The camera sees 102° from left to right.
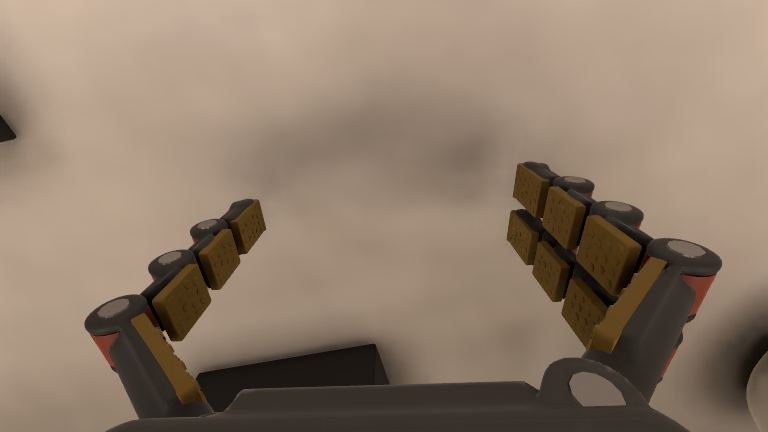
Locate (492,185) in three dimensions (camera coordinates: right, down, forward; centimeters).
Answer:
(6.7, -1.9, 19.6)

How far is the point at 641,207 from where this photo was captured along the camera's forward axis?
20.2cm

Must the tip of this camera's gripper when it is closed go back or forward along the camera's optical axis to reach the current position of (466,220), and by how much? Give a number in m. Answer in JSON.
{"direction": "forward", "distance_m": 0.038}

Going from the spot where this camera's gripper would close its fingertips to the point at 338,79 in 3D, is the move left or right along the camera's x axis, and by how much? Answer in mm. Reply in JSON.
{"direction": "left", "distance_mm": 25}

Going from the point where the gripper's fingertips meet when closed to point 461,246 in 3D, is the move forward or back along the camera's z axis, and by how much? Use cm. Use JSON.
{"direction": "forward", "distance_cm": 4.7}

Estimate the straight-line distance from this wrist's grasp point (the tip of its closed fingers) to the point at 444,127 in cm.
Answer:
5.8

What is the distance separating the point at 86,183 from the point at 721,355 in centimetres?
49.3

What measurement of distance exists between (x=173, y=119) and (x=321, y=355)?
200 mm

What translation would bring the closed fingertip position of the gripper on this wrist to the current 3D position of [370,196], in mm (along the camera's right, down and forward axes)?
(-10, -8, 30)

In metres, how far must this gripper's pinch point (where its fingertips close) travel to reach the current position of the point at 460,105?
0.070

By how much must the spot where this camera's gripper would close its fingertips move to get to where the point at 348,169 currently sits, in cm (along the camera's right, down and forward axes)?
(-2.3, -2.4, 2.2)

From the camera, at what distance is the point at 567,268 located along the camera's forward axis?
122 millimetres

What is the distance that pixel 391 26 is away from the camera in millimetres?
157

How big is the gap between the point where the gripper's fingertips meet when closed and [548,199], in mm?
78

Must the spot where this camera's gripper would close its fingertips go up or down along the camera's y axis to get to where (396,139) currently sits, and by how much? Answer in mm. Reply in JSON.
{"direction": "up", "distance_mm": 40}

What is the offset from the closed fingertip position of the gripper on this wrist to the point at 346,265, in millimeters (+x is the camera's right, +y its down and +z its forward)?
(-28, 39, 55)

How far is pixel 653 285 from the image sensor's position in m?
0.073

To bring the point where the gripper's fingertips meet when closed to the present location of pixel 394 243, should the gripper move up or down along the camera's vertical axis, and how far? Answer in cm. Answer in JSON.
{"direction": "down", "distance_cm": 2.3}

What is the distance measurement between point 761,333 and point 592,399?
0.345 metres

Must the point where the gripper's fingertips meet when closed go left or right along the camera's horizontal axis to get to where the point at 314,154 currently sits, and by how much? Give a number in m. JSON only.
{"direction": "left", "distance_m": 0.042}
